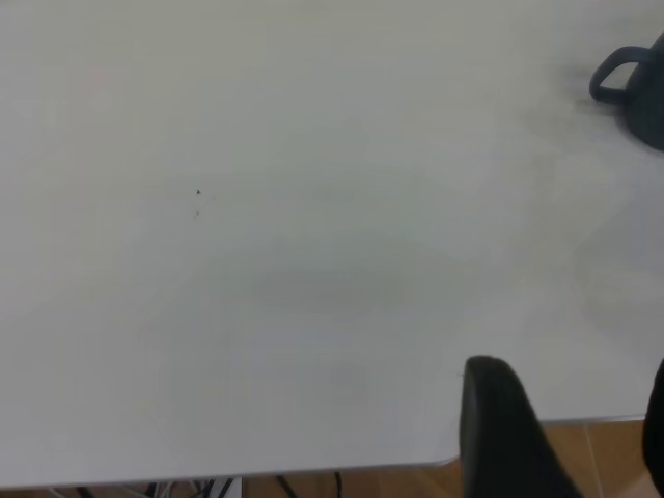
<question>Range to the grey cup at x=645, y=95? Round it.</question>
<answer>Approx. 0.53 meters.</answer>
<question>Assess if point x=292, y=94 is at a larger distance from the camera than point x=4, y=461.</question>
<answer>Yep.</answer>
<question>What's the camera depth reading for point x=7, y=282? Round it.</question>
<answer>Approx. 0.52 meters.</answer>
